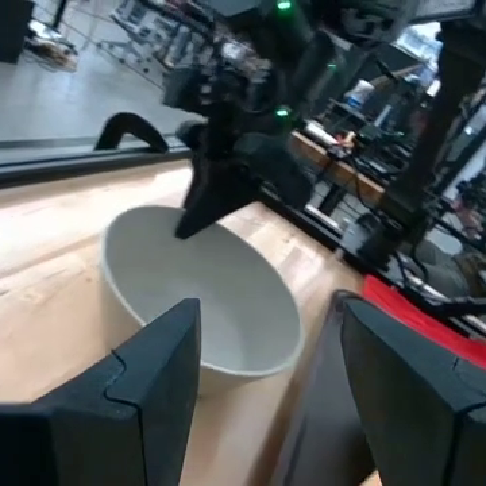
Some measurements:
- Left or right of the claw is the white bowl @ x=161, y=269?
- Easy: left.
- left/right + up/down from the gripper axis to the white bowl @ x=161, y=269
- It's 7.7 centimeters to the left and 9.2 centimeters down.
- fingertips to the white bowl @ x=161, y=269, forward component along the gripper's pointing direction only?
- Close to 25.4 centimeters.
